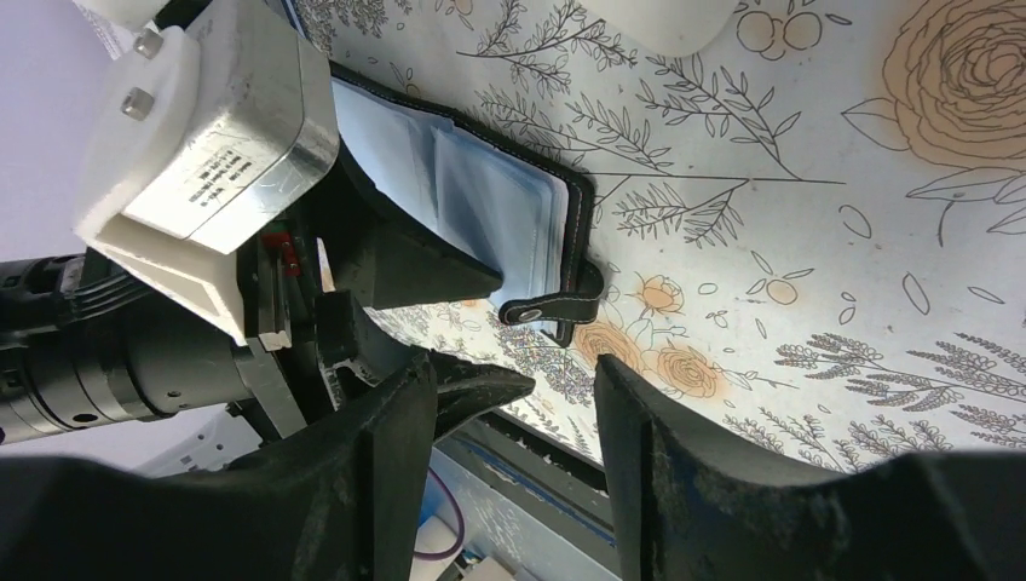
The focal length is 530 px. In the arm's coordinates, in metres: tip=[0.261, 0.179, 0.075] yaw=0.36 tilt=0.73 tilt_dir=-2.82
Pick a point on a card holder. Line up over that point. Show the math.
Card holder: at (557, 283)
Spot straight below the gripper: (651, 233)
Error right in the image ≈ -0.031 m
Error up in the image ≈ -0.041 m
Image right, in the arm's axes = (cos(yaw), sin(yaw)) = (cos(0.36), sin(0.36)) = (0.936, 0.352)
Image up, in the arm's axes = (-sin(yaw), cos(yaw)) = (-0.352, 0.936)
Move = error right × image right + error up × image up = -0.031 × (0.936, 0.352) + (-0.041) × (-0.352, 0.936) = (-0.015, -0.049) m
Goal = tip + move = (0.261, 0.179) + (-0.015, -0.049) = (0.246, 0.130) m
Distance to move = √((-0.015)² + (-0.049)²) = 0.051 m
Lined up already (within 0.02 m)? 0.051 ≥ 0.02, so no
